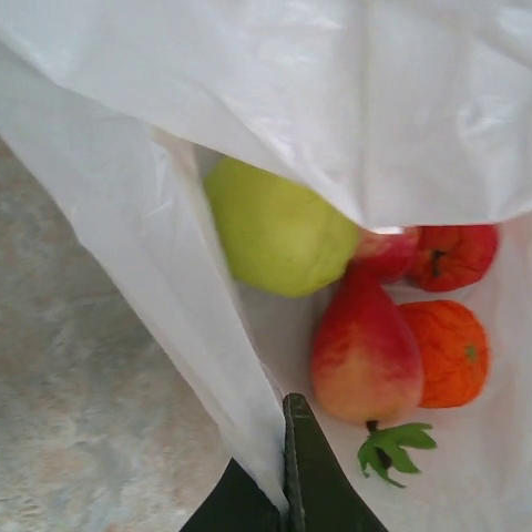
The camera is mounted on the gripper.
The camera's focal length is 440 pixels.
Which way does the red-and-yellow pear slide in the picture if it's pulled toward the green fruit located at (x=278, y=227), right or left?
Answer: Left.
To push the red-and-yellow pear toward the green fruit located at (x=278, y=227), which side of the red-and-yellow pear does my hand go on, left or right, from the camera's view?
Answer: Right.
